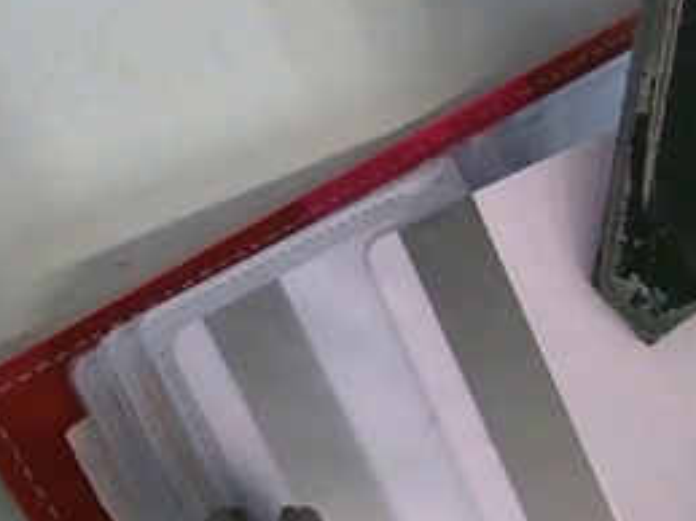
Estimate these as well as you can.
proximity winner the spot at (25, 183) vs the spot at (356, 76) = the spot at (25, 183)
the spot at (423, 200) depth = 16.7 cm
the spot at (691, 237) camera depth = 16.4 cm
